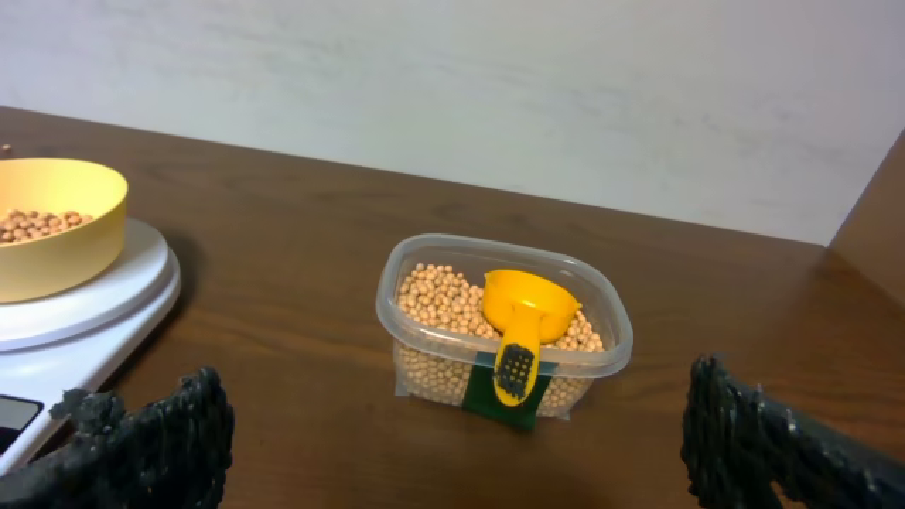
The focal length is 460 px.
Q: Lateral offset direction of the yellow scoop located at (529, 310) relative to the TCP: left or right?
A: right
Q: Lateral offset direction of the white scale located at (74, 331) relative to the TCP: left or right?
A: left
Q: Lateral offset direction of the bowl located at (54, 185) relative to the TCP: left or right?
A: left
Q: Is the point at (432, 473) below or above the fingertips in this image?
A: below
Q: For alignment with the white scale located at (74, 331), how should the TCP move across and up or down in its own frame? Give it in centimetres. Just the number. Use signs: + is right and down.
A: (-21.7, 7.9)
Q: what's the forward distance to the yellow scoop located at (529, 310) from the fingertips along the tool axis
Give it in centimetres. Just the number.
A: 19.5
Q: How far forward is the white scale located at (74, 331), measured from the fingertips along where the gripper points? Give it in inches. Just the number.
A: 5.7
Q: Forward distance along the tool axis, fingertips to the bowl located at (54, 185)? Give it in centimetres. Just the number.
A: 23.6
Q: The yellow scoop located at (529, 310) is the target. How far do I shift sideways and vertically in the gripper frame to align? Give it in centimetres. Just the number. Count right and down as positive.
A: (5.4, 9.4)
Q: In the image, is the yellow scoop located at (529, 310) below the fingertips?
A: no
